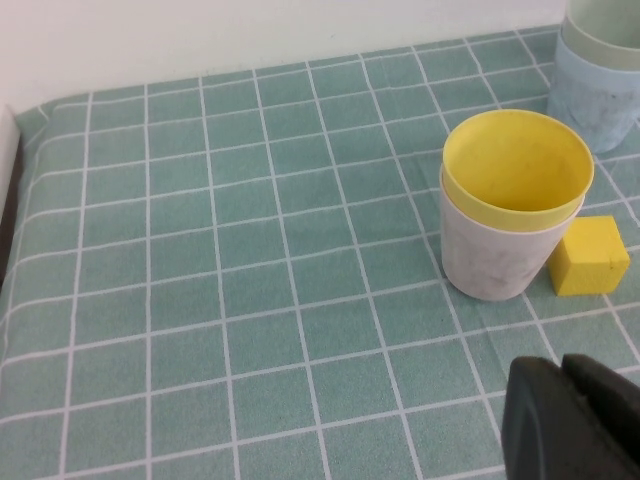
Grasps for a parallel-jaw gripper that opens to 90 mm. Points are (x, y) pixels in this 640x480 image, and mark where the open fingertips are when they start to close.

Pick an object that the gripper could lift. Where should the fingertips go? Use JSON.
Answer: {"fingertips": [[430, 176], [591, 211]]}

